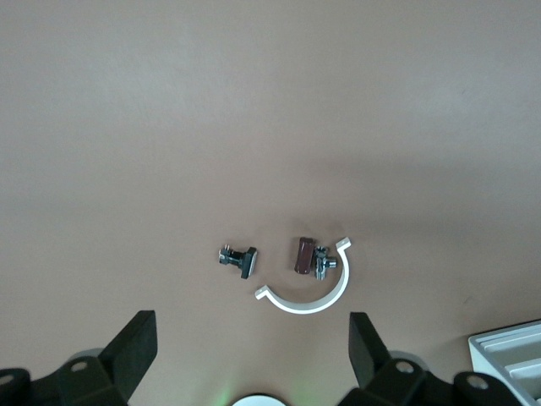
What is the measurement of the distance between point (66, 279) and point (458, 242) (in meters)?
0.734

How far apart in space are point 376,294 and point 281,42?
0.475m

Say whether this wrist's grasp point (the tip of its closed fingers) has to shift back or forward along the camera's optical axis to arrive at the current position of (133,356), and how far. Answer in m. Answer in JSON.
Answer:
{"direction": "back", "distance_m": 0.036}

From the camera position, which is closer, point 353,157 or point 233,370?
point 353,157

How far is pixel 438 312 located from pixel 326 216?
29.8 cm

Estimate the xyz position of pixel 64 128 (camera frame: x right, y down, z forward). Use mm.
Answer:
(-350, -130, 545)

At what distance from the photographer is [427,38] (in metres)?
0.507

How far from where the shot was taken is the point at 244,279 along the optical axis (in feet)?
2.016

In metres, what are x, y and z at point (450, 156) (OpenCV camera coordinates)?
(0.302, -0.085, 0.554)

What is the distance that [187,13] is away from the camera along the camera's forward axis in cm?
50.0

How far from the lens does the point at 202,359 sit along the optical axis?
66.1cm

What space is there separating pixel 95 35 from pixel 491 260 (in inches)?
30.73

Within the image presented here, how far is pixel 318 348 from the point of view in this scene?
653 mm

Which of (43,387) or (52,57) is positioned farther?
(52,57)

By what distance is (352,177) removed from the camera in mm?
564

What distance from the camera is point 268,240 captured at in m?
0.594

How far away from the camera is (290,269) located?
609mm

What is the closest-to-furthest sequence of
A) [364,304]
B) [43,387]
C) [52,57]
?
[43,387], [52,57], [364,304]

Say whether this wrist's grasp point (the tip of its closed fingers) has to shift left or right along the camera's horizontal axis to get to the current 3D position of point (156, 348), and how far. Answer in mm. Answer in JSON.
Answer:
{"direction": "left", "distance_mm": 46}

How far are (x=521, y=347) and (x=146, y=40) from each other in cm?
86.1

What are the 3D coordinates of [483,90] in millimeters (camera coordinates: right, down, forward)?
(340, -189, 526)

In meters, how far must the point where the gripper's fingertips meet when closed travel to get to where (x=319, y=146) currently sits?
0.429

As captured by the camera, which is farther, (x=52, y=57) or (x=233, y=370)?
(x=233, y=370)

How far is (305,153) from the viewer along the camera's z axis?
0.554 meters

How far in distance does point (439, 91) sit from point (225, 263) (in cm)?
46.3

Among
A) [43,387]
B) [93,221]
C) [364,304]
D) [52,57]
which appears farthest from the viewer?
[364,304]

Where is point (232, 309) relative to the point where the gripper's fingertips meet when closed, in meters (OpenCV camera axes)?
(-0.067, 0.135, 0.466)
